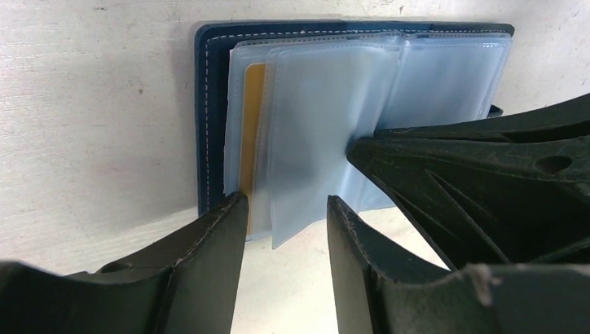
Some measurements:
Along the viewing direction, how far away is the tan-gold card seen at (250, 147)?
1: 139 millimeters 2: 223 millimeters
1: 139 millimeters

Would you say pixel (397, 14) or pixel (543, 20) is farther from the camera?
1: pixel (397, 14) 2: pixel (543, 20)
2: pixel (543, 20)

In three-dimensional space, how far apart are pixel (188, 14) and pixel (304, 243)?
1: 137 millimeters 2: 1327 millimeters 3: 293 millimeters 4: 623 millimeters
1: 137 millimeters

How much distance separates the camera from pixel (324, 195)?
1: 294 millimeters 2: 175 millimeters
2: 175 millimeters

